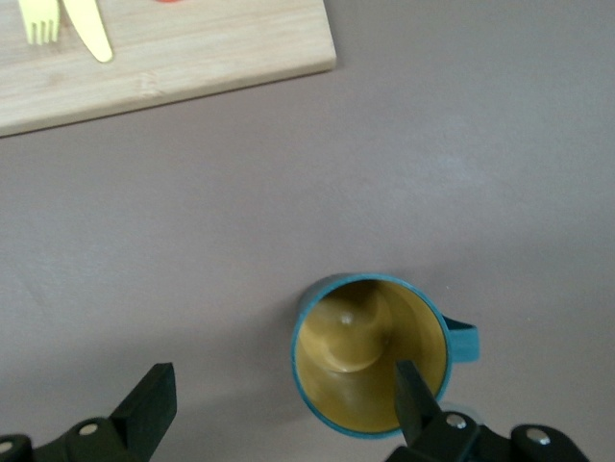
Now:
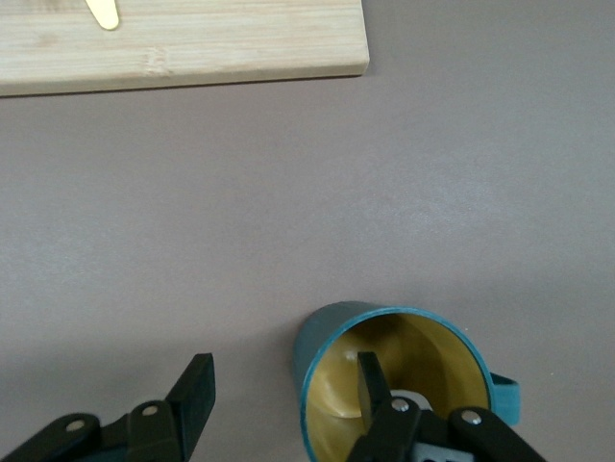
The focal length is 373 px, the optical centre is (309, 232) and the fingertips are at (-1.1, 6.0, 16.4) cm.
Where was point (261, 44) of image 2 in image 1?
[237, 56]
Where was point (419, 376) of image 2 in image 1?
[405, 334]
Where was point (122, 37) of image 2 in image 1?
[117, 67]
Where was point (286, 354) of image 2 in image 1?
[291, 323]
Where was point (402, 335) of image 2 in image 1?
[388, 298]
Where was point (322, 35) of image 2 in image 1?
[290, 39]
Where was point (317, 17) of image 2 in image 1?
[285, 23]
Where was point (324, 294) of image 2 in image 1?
[317, 269]
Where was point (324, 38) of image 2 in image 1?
[292, 42]
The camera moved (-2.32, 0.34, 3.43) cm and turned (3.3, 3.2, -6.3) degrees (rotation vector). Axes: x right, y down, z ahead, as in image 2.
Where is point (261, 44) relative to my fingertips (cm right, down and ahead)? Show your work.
Same point in image 1: (237, 56)
Lens distortion: small
Corrected for the turn = (237, 56) rotated by (-3.3, -3.2, 6.3) degrees = (236, 72)
Shift in y = 72 - 44 = 28 px
Pixels from centre = 72 - 232 = -160 px
Depth = (focal length * move down - pixels from centre * move ahead) / shift = (373 * 0.34 - (-160) * 3.43) / 28 = (126.82 - (-548.8)) / 28 = 675.62 / 28 = 24.1 cm
Right of the camera = (x - centre x) * depth / focal length = (261 - 309) * 24.1 / 373 = -3.1 cm
Down from the camera = (y - centre y) * depth / focal length = (44 - 232) * 24.1 / 373 = -12.1 cm
From the fingertips = (right, down, depth) - fingertips = (-3.1, -12.1, 24.1) - (-1.1, 6.0, 16.4) = (-2.0, -18.1, 7.7) cm
Would the fingertips close on that exact spot? no
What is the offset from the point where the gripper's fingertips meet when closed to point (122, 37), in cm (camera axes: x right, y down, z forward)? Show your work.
Same point in image 1: (117, 67)
Lens distortion: small
Corrected for the turn = (117, 67) rotated by (-3.3, -3.2, 6.3) degrees = (114, 67)
Shift in y = 67 - 37 = 30 px
Pixels from centre = 67 - 232 = -165 px
Depth = (focal length * move down - pixels from centre * move ahead) / shift = (373 * 0.34 - (-165) * 3.43) / 30 = (126.82 - (-565.95)) / 30 = 692.77 / 30 = 23.1 cm
Right of the camera ~ -11.8 cm
Down from the camera ~ -12.3 cm
From the fingertips = (right, down, depth) - fingertips = (-11.8, -12.3, 23.1) - (-1.1, 6.0, 16.4) = (-10.7, -18.3, 6.7) cm
Would the fingertips close on that exact spot? no
